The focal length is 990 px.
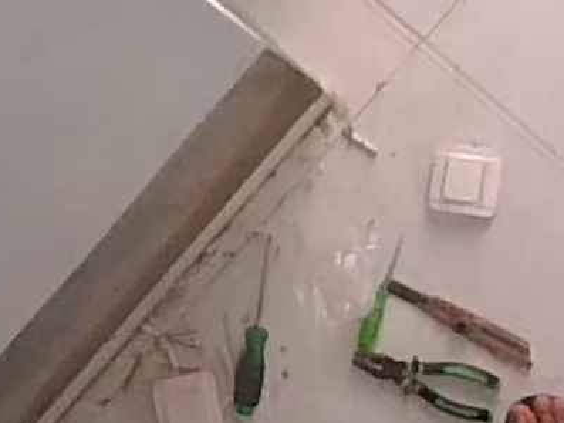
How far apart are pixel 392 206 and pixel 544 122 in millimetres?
215

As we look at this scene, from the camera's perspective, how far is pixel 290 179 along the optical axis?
125.5 centimetres

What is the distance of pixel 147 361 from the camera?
129.2 centimetres

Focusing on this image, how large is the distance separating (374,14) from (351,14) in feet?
0.097

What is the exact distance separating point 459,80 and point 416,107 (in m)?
0.063

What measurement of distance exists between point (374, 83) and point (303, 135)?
0.111 meters

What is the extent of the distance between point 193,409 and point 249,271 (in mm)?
195

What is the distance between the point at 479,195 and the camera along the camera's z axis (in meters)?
1.223

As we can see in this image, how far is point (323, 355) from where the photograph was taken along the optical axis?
126.0 centimetres

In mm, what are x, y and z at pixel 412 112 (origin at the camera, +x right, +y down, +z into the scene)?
(164, -124, 1235)

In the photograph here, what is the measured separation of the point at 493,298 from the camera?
123.7 centimetres

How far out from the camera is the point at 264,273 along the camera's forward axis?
1.269m

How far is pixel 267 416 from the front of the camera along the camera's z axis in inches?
50.36

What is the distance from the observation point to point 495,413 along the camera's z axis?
47.59 inches

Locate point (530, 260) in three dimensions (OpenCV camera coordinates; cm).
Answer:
(31.2, 6.1, 123.1)

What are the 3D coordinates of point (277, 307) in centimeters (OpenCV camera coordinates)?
(-0.5, 12.3, 126.9)

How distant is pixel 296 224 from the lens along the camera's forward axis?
125.5cm

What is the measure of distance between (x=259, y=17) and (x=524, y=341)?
0.531 meters
